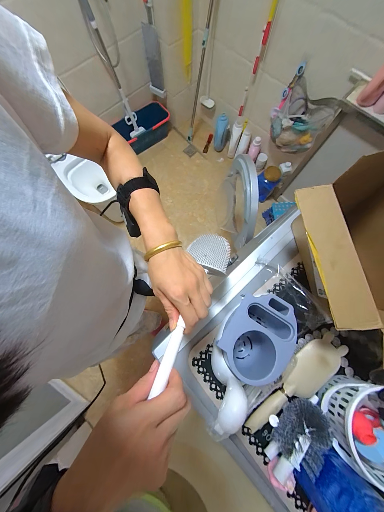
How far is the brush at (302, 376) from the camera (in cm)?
34.9
